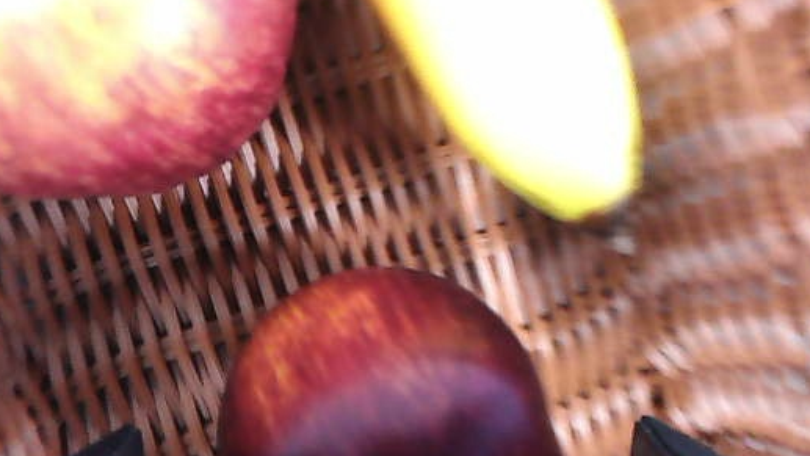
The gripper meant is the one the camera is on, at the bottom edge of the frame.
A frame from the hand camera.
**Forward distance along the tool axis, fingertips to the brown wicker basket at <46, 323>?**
1.4 in

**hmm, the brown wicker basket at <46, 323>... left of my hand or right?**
left

